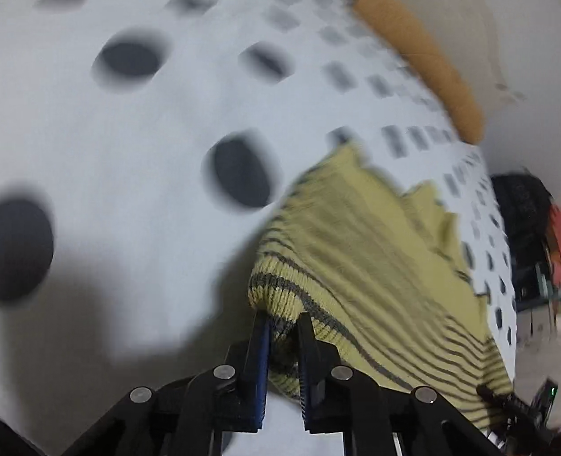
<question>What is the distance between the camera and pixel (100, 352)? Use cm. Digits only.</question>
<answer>9.5</answer>
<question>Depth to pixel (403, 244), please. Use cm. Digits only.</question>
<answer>27.3</answer>
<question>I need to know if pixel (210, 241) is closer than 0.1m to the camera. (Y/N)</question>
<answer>N</answer>
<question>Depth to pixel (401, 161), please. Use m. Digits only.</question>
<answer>0.372</answer>
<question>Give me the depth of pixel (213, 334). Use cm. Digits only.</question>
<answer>13.3</answer>
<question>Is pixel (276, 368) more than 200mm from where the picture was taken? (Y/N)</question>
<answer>N</answer>
